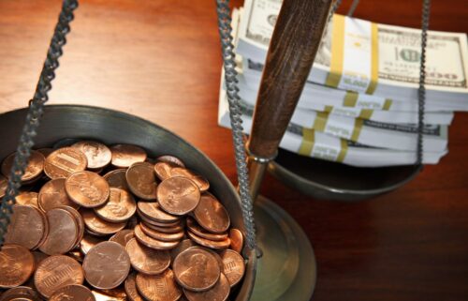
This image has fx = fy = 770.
Seen from the camera, the copper coin at <57, 274> lies at a depth of 0.289 metres.
The distance between the lens and the surface at <153, 113> is 0.409 metres.
The camera is separated from the surface at <427, 208> by 0.398 metres.
The surface at <58, 181> lies at roughly 0.313 metres from the camera.
The 3D distance between the copper coin at <57, 274> and the surface at <153, 113> comes to 0.139 metres.
